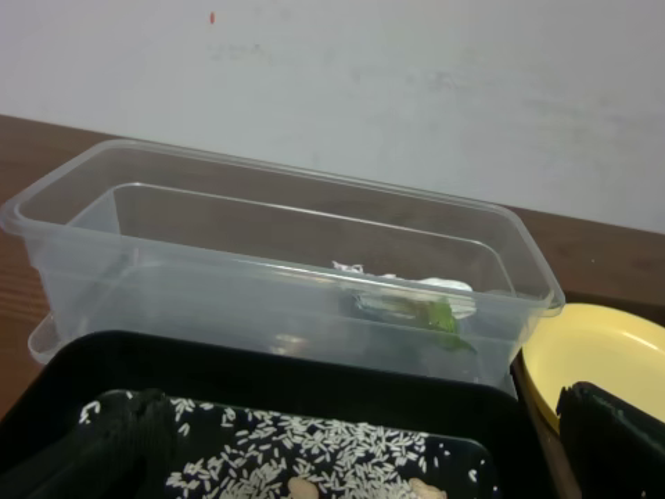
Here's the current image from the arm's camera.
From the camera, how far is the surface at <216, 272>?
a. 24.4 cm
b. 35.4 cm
a. 24.4 cm
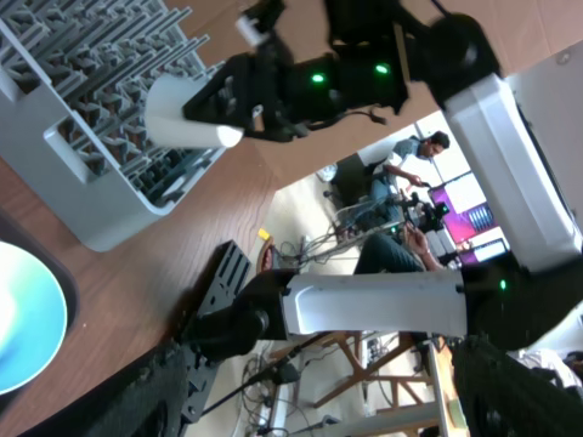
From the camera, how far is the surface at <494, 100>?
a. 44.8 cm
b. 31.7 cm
b. 31.7 cm
